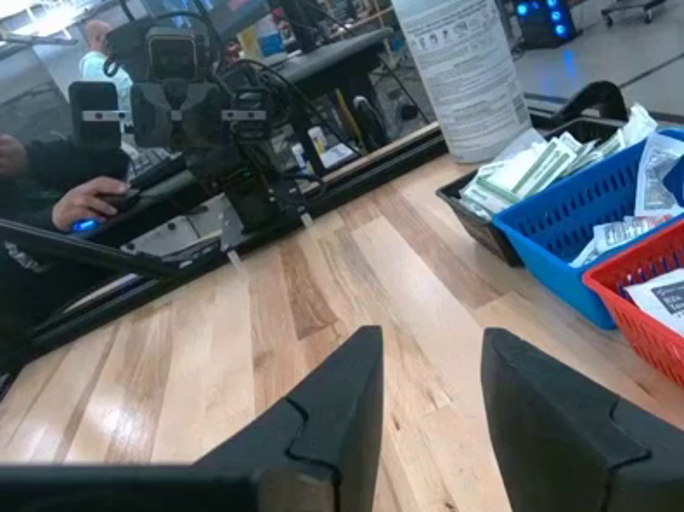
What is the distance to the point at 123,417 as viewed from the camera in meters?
0.509

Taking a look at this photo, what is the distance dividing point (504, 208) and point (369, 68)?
795 millimetres

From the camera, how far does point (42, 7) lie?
382.2 centimetres

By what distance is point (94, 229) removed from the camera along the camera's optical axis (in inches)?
41.54

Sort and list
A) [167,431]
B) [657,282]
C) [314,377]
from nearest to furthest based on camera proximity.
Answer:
1. [314,377]
2. [657,282]
3. [167,431]

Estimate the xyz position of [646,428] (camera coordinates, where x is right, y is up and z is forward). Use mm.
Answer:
(36, -20, 63)

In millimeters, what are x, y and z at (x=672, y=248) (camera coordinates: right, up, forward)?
(181, 4, 293)

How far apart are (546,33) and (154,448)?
441.5cm

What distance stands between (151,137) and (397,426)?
1.174ft

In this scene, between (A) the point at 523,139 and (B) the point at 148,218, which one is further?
(B) the point at 148,218

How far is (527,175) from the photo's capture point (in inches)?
17.17

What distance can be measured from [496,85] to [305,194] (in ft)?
0.962

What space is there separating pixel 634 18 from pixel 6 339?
15.515ft

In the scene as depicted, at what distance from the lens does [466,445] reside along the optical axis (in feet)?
0.996

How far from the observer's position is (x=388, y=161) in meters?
0.793

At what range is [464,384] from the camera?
0.347m

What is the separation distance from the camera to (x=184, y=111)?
532 millimetres

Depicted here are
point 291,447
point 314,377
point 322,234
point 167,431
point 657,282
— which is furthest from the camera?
point 322,234

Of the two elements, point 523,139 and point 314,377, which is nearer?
point 314,377

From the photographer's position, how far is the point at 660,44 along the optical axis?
10.819 ft

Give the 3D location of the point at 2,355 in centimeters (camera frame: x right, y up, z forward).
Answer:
(-43.3, -12.7, 74.6)

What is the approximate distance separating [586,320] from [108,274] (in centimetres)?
73.9
